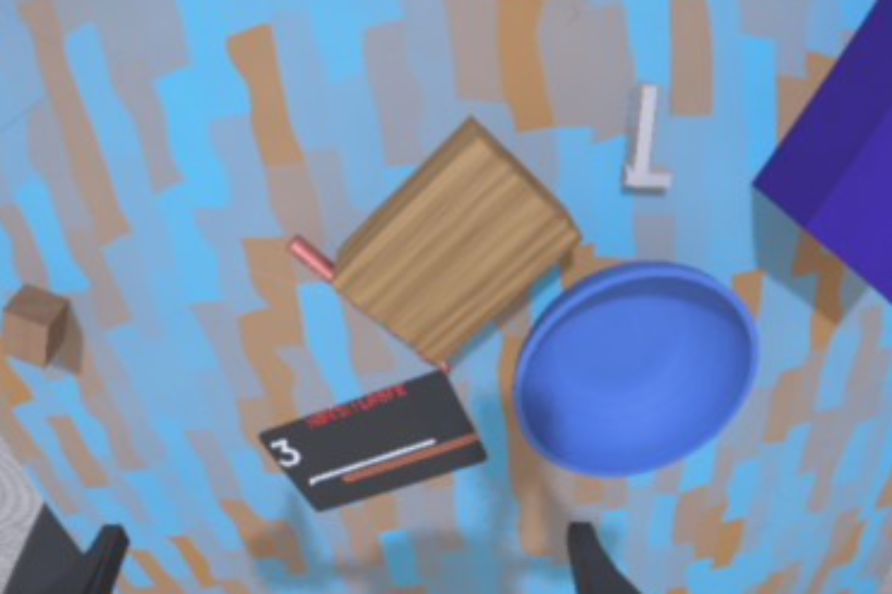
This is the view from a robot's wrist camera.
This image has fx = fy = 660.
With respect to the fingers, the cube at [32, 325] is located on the left.
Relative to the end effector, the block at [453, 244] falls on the right.
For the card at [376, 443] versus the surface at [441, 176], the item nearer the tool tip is the surface at [441, 176].
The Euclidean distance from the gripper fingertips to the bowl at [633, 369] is 15.7 cm.
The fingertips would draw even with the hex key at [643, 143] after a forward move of 10.9 cm.
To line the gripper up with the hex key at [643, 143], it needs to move 9.0 cm to the right.
